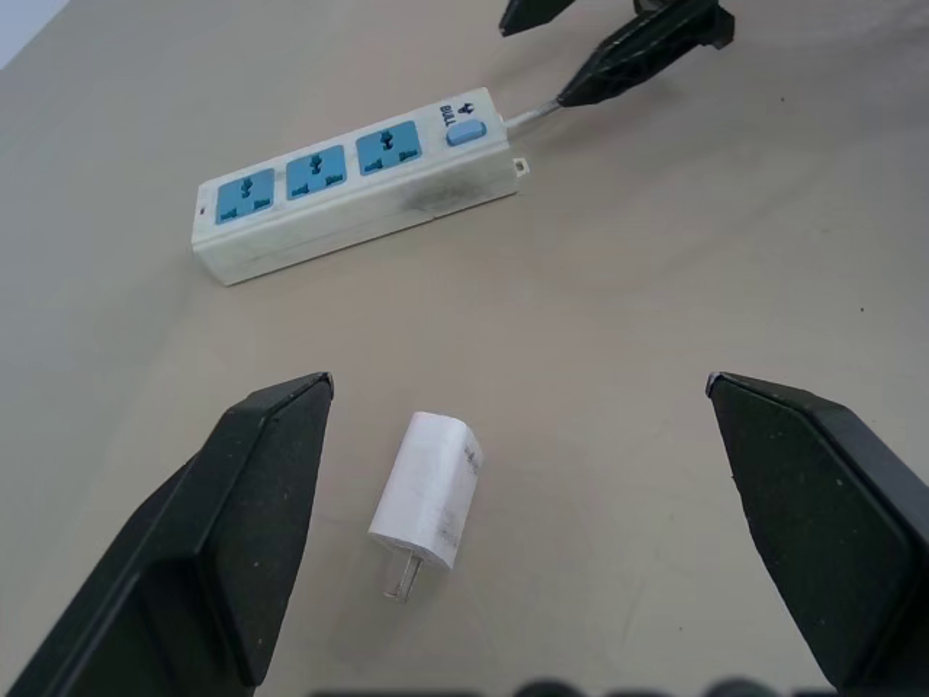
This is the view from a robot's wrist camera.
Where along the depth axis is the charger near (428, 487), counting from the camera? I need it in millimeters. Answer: In this image, the depth of the charger near (428, 487) is roughly 188mm.
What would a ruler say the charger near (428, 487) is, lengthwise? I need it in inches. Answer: The estimate for the length of the charger near (428, 487) is 2.8in.
